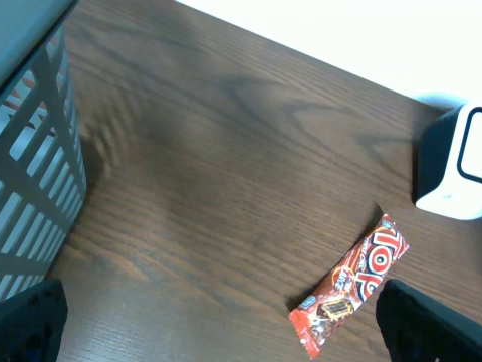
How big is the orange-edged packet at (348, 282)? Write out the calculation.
True span ≈ 16.2 cm
Edge pixels: (300, 338), (396, 229)
Apparent span = √((396 - 300)² + (338 - 229)²) = 145 px
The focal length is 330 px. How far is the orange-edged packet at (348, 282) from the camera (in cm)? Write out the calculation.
Distance from the camera = focal length × true span / apparent span = 330 × 16.2 / 145 = 36.9 cm
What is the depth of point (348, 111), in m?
0.442
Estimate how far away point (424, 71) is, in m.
0.427
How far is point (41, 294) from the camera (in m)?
0.083
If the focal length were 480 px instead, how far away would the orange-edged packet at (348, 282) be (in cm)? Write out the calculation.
Distance from the camera = focal length × true span / apparent span = 480 × 16.2 / 145 = 53.6 cm
